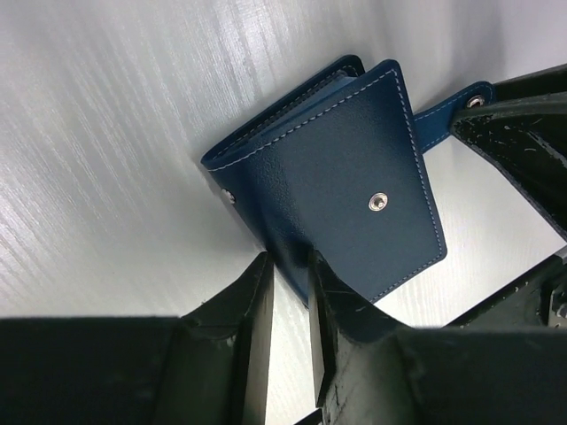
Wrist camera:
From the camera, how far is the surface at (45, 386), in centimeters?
The depth is 3.0 centimeters.
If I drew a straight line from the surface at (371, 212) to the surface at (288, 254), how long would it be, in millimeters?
40 millimeters
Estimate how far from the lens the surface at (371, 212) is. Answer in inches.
Its depth is about 5.8 inches.
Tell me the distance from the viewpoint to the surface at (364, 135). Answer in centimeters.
It's about 13.0 centimeters away.
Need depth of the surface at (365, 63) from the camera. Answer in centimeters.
Depth: 14.0 centimeters.
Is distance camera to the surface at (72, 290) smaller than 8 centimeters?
no
